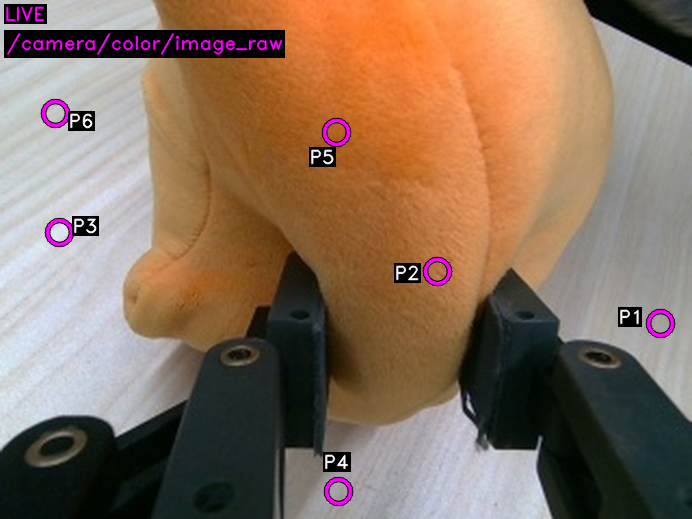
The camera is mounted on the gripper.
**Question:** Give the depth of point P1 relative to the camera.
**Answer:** 195 mm

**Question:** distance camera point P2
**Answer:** 74 mm

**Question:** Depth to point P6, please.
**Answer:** 189 mm

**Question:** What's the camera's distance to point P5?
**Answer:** 67 mm

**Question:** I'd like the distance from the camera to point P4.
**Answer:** 133 mm

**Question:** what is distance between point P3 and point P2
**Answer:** 141 mm

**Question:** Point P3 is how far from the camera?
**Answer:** 160 mm

